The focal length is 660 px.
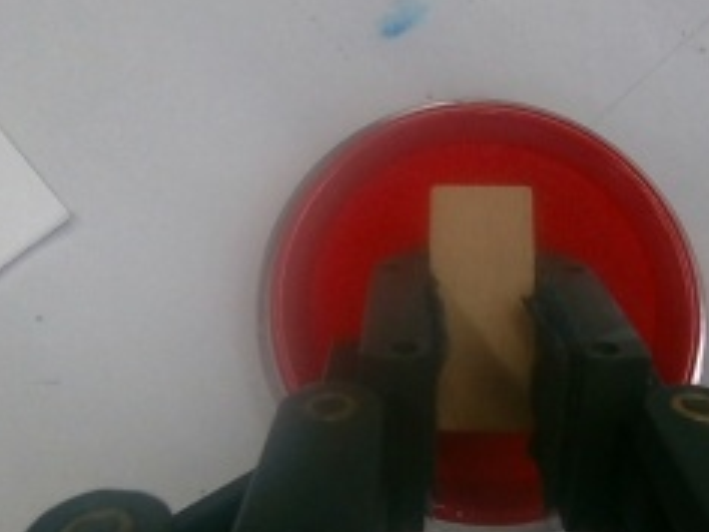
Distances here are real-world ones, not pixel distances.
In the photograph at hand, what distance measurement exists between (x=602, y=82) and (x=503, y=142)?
35mm

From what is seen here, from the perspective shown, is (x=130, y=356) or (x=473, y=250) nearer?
(x=473, y=250)

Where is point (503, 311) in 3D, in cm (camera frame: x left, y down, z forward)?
(-2.1, 0.6, 9.0)

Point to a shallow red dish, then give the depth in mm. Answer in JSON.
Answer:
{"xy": [313, 275], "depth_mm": 117}

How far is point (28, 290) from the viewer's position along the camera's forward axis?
0.435 feet

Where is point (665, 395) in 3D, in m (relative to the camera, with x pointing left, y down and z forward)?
(-0.034, 0.014, 0.068)

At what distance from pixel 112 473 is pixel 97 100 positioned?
0.076 meters

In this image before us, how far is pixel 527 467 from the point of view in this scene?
0.093 metres

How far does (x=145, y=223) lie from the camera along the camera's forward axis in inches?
5.32

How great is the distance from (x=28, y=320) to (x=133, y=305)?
0.020 m

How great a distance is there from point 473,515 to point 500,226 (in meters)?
0.047

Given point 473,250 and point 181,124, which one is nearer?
point 473,250

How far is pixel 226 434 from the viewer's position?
0.123 metres

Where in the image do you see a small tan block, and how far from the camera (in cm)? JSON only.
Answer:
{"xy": [482, 281], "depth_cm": 9.1}

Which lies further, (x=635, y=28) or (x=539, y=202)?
(x=635, y=28)

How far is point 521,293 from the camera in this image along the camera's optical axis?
0.294ft

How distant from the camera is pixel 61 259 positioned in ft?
0.440

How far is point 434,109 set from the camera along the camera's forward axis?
12.2 cm

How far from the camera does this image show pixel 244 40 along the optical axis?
0.146m
